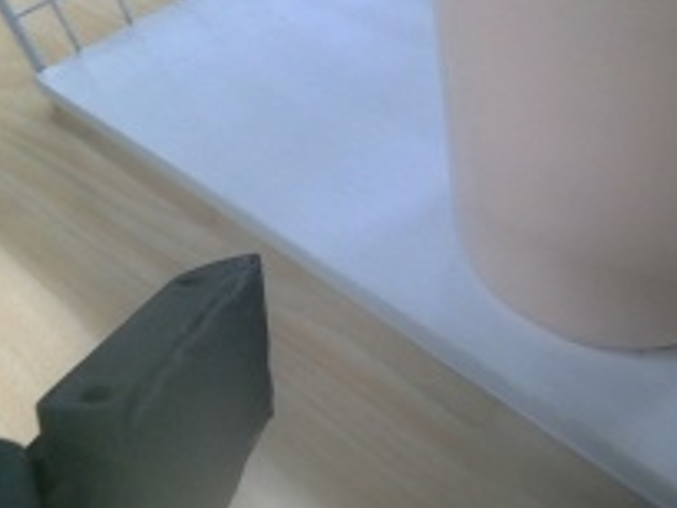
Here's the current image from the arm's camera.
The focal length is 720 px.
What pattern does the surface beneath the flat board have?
Wood grain

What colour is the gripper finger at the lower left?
The gripper finger is dark grey.

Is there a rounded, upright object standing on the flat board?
Yes, a rounded object stands on the board.

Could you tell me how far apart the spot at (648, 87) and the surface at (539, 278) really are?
roughly 2.2 inches

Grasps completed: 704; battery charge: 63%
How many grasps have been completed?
704 grasps

